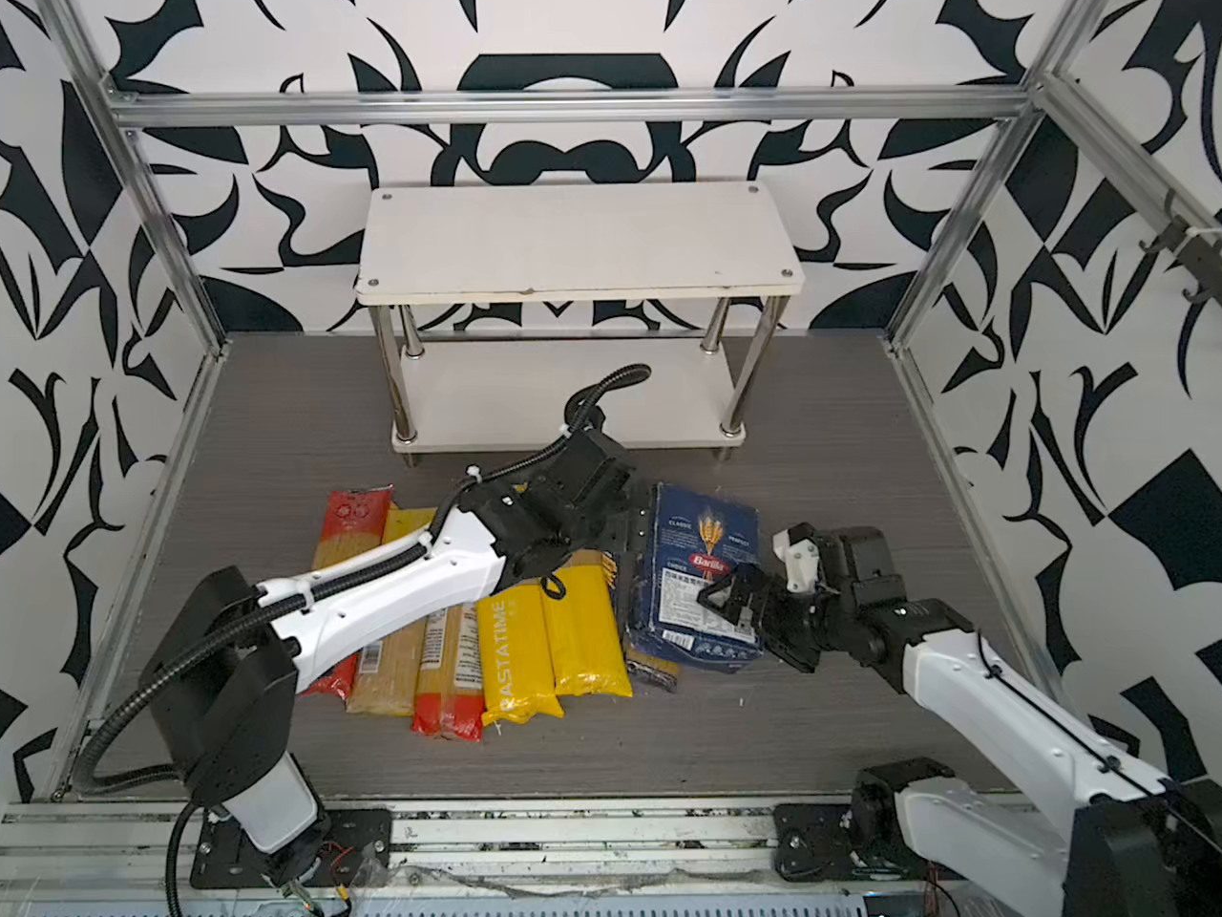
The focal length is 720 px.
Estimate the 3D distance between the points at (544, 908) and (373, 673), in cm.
29.9
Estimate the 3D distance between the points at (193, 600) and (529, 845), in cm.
50.3
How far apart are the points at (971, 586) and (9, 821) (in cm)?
117.7
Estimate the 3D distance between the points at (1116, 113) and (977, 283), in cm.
29.1
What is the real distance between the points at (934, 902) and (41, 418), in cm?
109.0
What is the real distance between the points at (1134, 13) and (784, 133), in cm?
38.0
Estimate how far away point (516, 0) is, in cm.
86.4
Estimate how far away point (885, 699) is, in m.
0.626
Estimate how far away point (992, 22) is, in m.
0.892
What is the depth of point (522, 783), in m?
0.798
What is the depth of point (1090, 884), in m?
0.424
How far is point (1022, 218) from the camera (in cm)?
98.0
